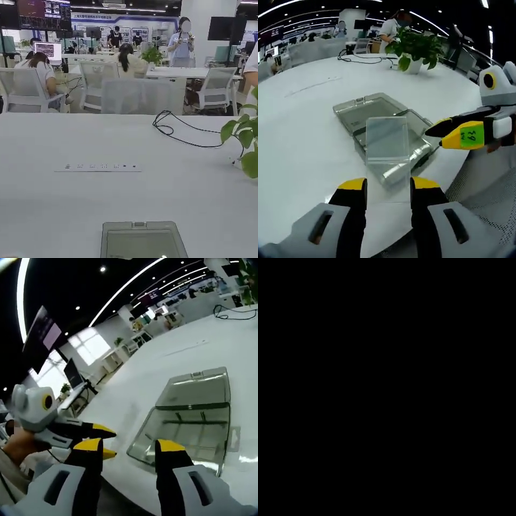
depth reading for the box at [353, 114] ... 26.4 cm
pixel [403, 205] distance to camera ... 16.3 cm
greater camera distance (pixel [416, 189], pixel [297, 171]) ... pixel [297, 171]
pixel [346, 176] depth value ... 18.3 cm
